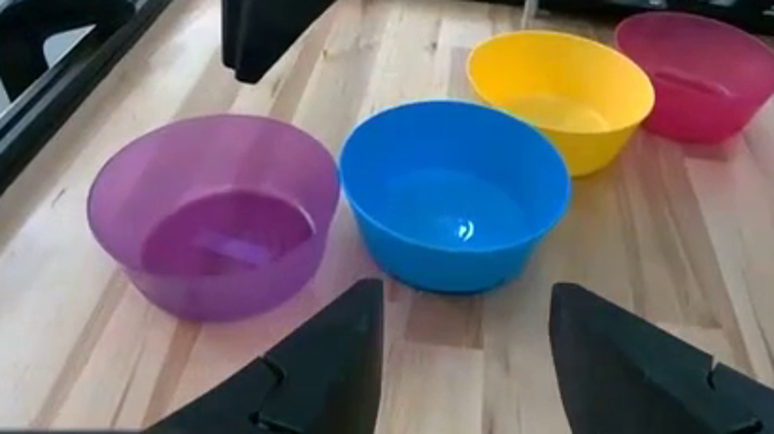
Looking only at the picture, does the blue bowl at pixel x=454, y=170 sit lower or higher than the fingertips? higher
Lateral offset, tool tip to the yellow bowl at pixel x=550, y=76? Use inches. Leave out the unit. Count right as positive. +3
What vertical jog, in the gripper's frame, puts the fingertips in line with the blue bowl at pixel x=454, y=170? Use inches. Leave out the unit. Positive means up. -2
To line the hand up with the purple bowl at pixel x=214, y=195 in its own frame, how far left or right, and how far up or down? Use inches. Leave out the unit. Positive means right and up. [-5, -2]
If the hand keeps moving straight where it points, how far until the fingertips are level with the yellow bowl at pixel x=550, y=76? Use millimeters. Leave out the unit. 359
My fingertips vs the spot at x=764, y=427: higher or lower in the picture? higher
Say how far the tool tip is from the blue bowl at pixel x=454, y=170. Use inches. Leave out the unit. 11
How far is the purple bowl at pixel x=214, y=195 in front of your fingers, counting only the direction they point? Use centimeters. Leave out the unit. 24
